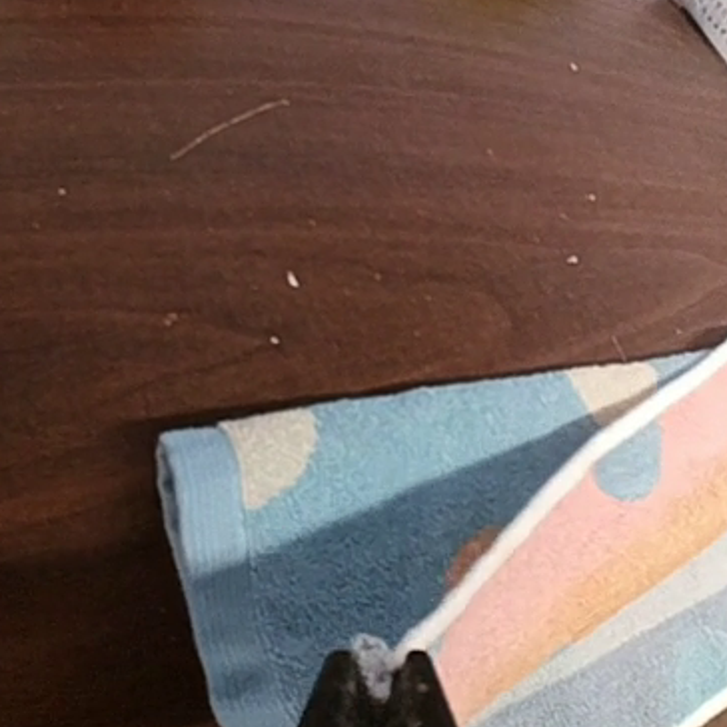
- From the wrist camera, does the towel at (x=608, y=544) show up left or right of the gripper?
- Right
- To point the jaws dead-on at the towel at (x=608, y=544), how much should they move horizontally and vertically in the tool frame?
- Right 6.7 cm and down 4.3 cm
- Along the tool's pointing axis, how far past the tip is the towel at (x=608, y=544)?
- 7.7 cm
